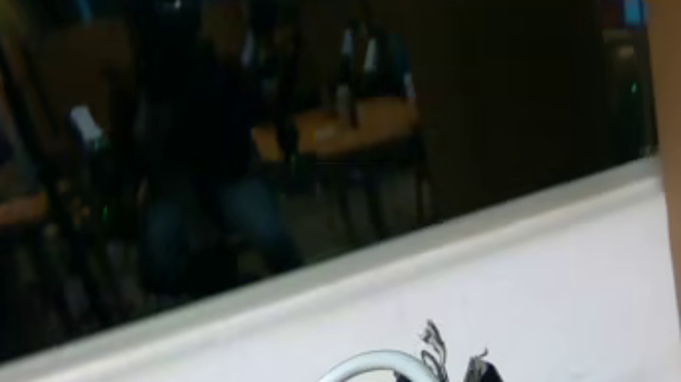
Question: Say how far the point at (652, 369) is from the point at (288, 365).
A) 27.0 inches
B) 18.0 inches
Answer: B)

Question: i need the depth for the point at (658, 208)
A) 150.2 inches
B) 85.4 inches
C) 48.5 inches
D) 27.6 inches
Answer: D)

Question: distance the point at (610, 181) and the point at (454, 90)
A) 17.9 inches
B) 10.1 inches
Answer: B)

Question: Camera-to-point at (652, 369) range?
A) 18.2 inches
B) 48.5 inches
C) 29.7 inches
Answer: C)

